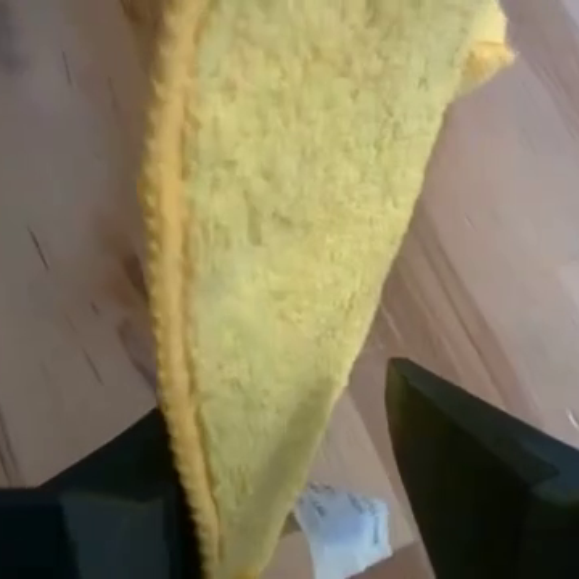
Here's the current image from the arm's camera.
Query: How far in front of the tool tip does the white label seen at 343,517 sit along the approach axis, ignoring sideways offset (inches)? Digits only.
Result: 0.6
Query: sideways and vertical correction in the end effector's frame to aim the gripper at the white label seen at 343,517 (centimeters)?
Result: right by 1.1, down by 5.1
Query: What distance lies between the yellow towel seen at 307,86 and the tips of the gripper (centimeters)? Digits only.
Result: 6.1
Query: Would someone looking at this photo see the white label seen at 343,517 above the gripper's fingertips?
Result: no
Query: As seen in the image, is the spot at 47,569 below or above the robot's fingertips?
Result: below
